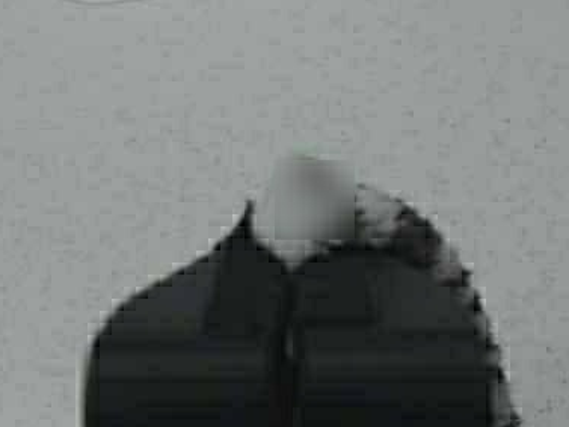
distance camera to the spot at (210, 104) (inches): 20.6
distance camera to the spot at (30, 218) (inches): 19.7
distance camera to the spot at (27, 396) (inches): 16.1
